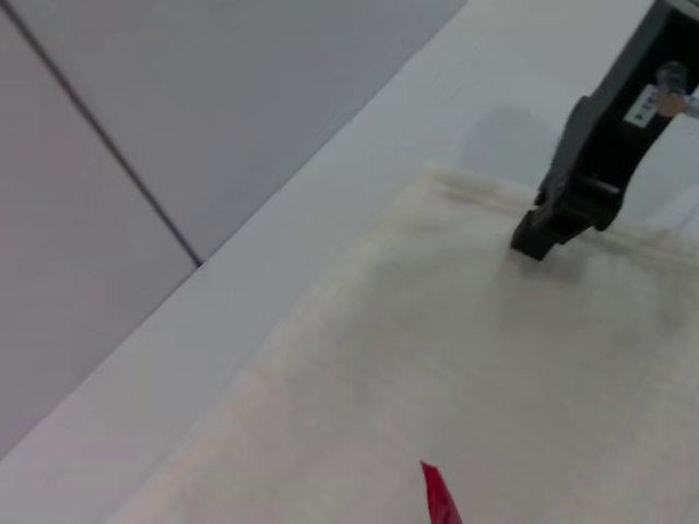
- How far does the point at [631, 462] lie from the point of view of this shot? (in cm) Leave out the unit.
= 27.2
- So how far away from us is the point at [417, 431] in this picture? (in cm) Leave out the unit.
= 31.1
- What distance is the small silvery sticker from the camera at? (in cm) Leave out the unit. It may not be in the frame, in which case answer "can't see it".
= 26.1
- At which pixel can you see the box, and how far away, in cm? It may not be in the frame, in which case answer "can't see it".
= can't see it
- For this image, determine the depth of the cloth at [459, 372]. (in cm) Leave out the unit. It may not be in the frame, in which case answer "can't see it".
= 32.4
